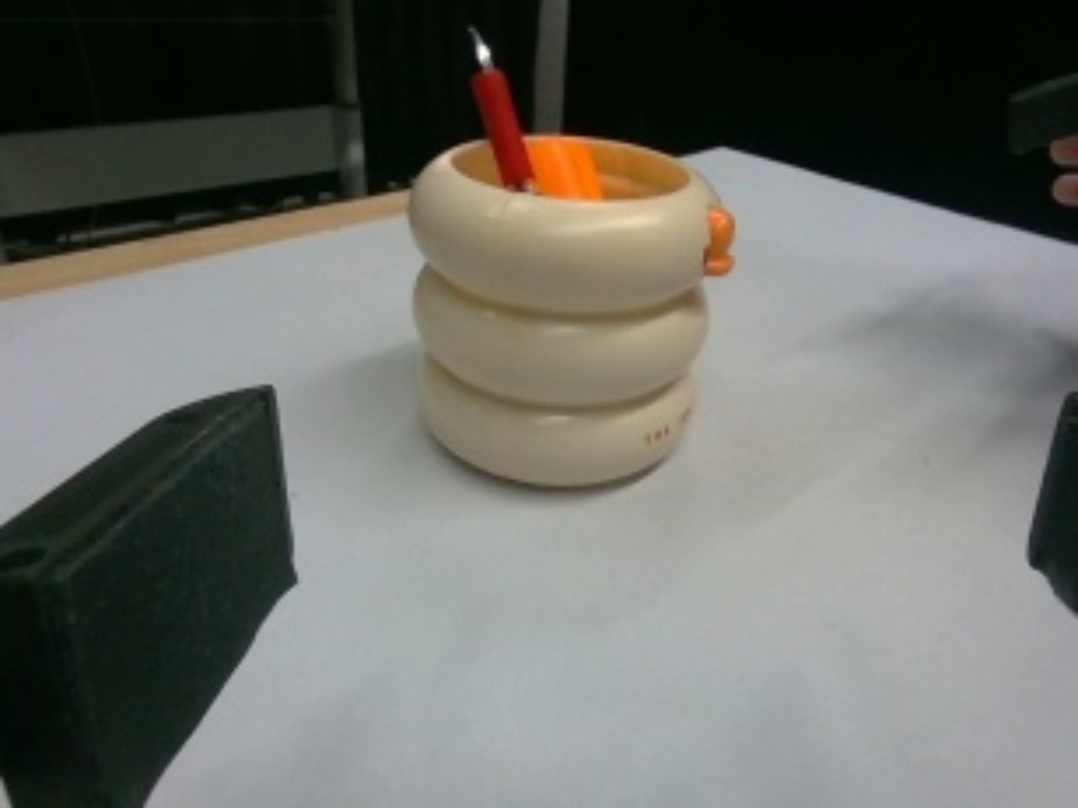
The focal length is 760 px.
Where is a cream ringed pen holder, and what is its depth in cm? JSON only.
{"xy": [558, 302], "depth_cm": 22.3}
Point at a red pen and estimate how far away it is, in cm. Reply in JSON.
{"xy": [488, 82], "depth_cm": 26.0}
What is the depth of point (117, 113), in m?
1.583
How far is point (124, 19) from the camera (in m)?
1.524
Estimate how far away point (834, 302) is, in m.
0.423
